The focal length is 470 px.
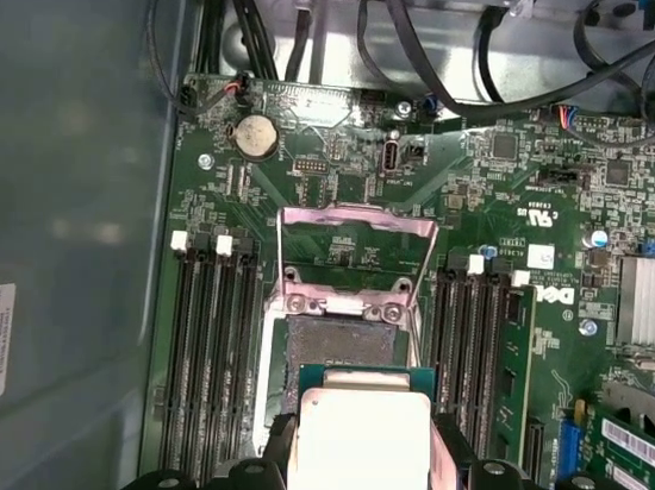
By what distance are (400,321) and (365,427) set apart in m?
0.08

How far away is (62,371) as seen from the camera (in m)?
0.16

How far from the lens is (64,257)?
0.15 meters

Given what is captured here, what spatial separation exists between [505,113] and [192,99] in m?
0.15

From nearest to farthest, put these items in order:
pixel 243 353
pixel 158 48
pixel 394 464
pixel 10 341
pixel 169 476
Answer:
pixel 169 476 → pixel 10 341 → pixel 394 464 → pixel 158 48 → pixel 243 353

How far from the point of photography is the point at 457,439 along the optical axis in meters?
0.13

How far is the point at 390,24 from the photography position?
0.816 ft

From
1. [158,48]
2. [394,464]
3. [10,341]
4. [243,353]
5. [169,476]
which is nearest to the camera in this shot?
[169,476]

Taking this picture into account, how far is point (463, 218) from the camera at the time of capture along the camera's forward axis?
23.1 cm

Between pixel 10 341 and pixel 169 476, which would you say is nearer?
pixel 169 476

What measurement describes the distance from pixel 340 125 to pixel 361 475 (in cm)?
15.6

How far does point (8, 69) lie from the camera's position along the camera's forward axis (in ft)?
0.38

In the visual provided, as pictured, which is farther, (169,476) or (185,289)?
(185,289)

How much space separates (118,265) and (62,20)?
0.09 m

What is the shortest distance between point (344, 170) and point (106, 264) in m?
0.12

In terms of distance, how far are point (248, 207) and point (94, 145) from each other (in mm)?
82

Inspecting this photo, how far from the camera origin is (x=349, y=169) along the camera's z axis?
0.23 meters

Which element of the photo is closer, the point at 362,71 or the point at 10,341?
the point at 10,341

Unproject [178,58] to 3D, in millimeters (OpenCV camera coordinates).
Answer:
(-73, -91, 228)

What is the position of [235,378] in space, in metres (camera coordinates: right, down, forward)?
(-0.044, 0.064, 0.227)

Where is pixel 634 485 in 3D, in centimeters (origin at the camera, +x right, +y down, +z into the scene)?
(11.8, 9.3, 17.9)

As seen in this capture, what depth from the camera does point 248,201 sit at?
232 mm

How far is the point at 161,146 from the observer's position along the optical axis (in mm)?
223
